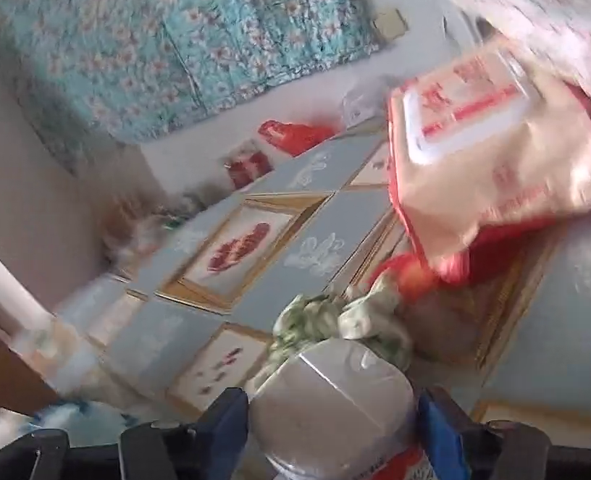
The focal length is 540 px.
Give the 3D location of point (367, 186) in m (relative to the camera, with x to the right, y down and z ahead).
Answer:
(0.057, -0.043, 0.425)

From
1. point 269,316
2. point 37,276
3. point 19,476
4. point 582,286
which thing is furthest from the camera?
point 37,276

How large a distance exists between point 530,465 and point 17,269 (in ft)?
6.124

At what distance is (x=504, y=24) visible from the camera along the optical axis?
344 mm

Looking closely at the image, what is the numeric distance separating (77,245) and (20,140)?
0.486m

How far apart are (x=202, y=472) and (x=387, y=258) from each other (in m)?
0.248

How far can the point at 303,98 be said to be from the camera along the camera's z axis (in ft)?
6.264

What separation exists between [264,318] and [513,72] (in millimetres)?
226

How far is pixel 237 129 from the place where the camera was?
6.523 feet

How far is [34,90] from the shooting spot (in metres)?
1.936

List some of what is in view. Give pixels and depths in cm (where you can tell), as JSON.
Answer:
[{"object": "green scrunchie", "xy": [339, 321]}, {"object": "white wrapped tissue roll", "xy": [346, 447], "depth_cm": 11.5}]

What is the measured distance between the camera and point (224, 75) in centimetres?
188.1

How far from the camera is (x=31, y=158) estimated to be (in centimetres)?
192.3

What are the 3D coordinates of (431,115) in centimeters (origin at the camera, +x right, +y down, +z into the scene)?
(8.3, -7.8, 32.2)

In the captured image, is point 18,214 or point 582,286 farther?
point 18,214

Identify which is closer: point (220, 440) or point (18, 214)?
point (220, 440)

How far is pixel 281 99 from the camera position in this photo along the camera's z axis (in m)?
1.917

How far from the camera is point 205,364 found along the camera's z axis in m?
0.358
